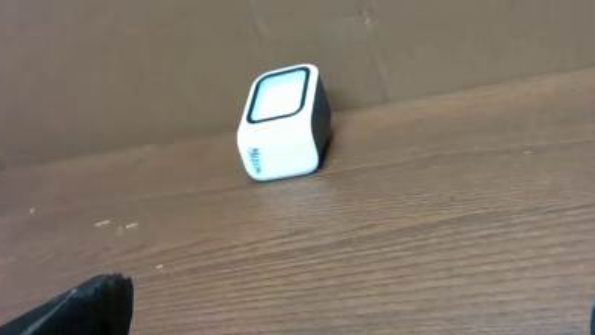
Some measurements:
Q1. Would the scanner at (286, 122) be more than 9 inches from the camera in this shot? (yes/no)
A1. Yes.

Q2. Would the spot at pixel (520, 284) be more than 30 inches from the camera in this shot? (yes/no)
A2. No.

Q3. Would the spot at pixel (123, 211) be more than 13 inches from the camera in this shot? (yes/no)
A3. Yes.

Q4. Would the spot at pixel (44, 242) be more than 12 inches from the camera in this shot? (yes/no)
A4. Yes.

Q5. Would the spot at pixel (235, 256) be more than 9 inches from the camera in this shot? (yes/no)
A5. Yes.

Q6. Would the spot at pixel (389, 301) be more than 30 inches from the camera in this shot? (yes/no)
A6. No.

